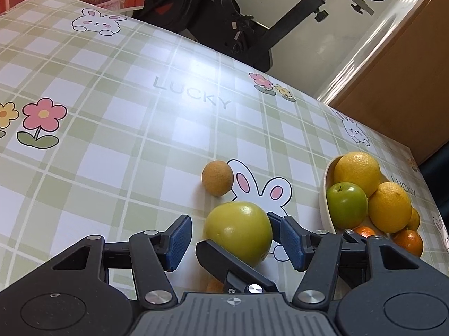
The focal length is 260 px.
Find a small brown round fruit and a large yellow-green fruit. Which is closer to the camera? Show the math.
Small brown round fruit: pixel (217, 177), depth ≈ 19.5 cm
Large yellow-green fruit: pixel (239, 232), depth ≈ 14.1 cm
Compare the depths: 14.1 < 19.5
Closer: large yellow-green fruit
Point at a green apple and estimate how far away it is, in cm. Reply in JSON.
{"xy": [346, 205], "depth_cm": 22.4}
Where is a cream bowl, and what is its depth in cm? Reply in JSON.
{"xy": [325, 203], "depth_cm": 22.6}
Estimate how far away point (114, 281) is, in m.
0.129
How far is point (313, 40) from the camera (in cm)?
112.8
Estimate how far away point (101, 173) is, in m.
0.170
